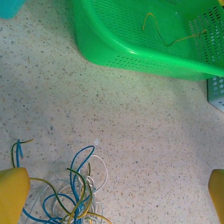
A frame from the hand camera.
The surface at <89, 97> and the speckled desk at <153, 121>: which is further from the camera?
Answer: Probably the speckled desk at <153, 121>.
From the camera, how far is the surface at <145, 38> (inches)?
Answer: That's 14.5 in.
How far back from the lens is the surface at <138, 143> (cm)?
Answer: 29.0 cm or so.
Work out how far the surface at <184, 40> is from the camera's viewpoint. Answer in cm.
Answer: Around 44.5 cm.
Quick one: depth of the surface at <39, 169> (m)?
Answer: It's 0.207 m away.
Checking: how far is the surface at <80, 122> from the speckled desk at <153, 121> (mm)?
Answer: About 136 mm.
